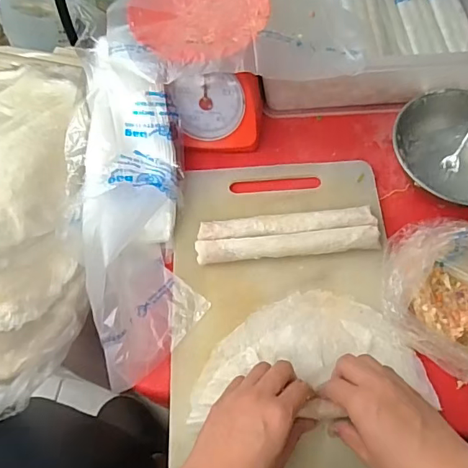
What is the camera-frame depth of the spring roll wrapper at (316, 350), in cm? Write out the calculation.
Edge pixels: (187, 418), (439, 402)
True size across the view ≈ 27.3 cm
Size in pixels = √((439 - 187)² + (418 - 402)²) = 253 px
Focal length ≈ 480 px
Depth = focal length × true size / size in pixels = 480 × 27.3 / 253 = 51.8 cm
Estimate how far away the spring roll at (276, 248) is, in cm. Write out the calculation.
Edge pixels: (196, 254), (379, 236)
True size across the view ≈ 21.8 cm
Size in pixels = √((379 - 196)² + (254 - 236)²) = 184 px
Depth = focal length × true size / size in pixels = 480 × 21.8 / 184 = 56.9 cm
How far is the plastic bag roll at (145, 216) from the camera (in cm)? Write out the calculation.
Edge pixels: (98, 40), (161, 361)
True size across the view ≈ 37.1 cm
Size in pixels = √((161 - 98)² + (361 - 40)²) = 327 px
Depth = focal length × true size / size in pixels = 480 × 37.1 / 327 = 54.5 cm
